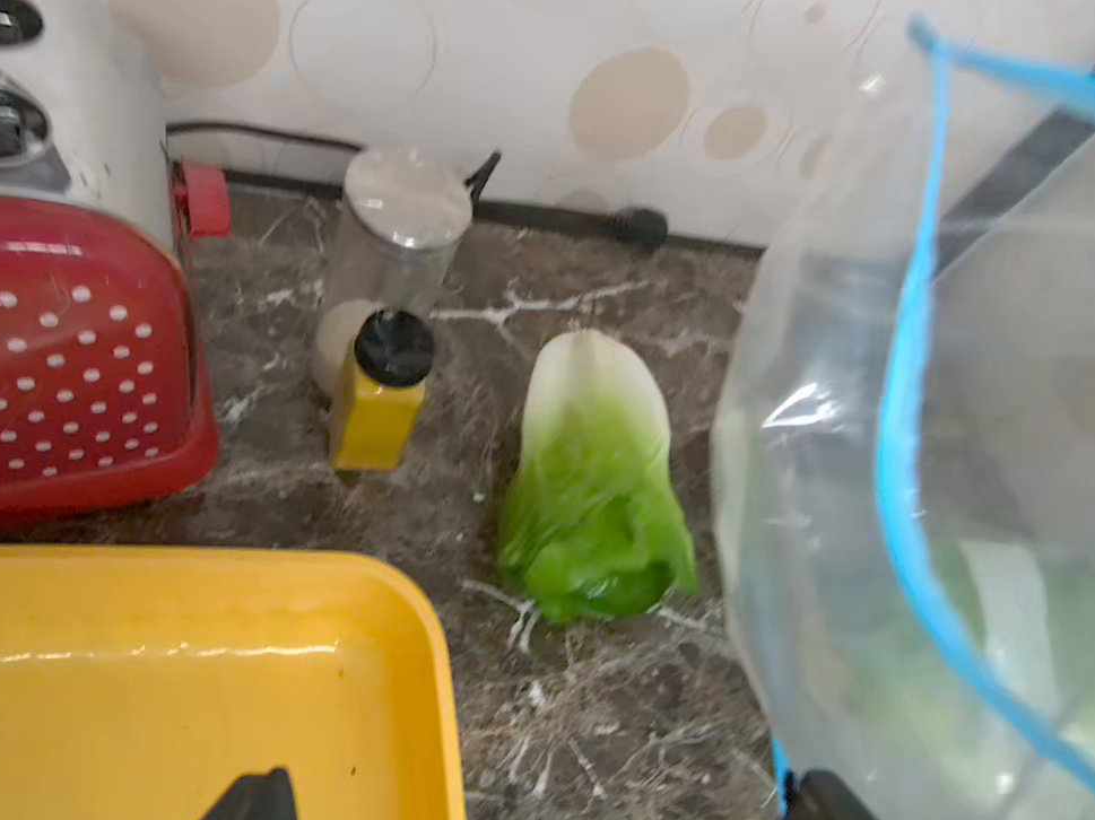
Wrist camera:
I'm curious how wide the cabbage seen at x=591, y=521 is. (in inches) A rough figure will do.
I'd put it at 4 inches.

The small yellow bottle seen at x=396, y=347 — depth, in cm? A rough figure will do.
The small yellow bottle seen at x=396, y=347 sits about 41 centimeters away.

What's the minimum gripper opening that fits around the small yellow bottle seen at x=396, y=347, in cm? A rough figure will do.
Probably around 5 centimeters.

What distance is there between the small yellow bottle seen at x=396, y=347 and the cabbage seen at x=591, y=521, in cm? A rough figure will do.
That's roughly 15 centimeters.

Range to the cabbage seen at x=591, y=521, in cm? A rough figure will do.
About 44 centimeters.

